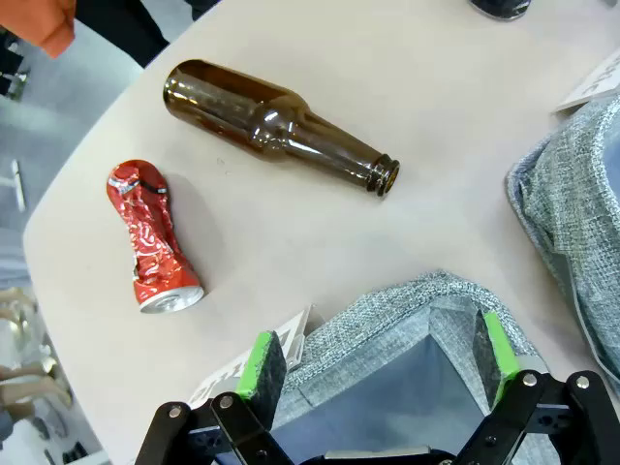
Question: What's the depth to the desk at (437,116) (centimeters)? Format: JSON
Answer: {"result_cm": 23.6}

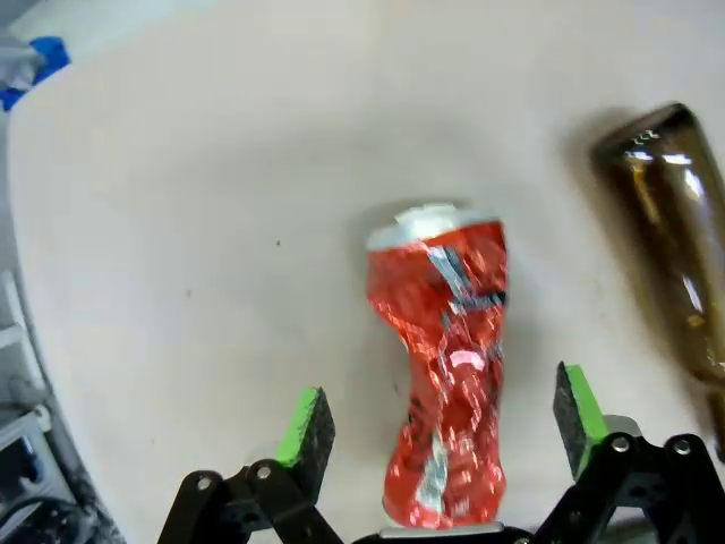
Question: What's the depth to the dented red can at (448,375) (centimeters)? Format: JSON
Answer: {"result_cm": 13.5}

